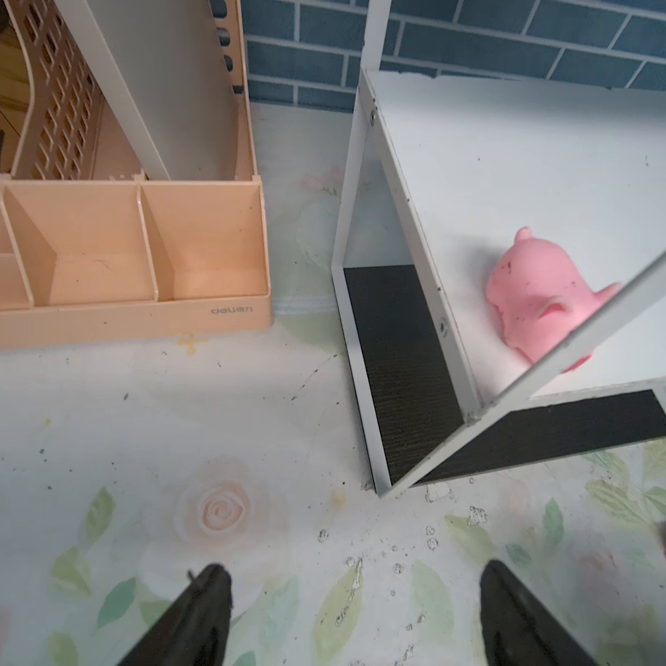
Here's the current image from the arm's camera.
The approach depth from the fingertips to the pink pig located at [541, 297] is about 2 in.
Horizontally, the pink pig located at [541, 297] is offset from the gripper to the right.
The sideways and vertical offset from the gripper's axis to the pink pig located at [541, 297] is 2 in right and 2 in up.
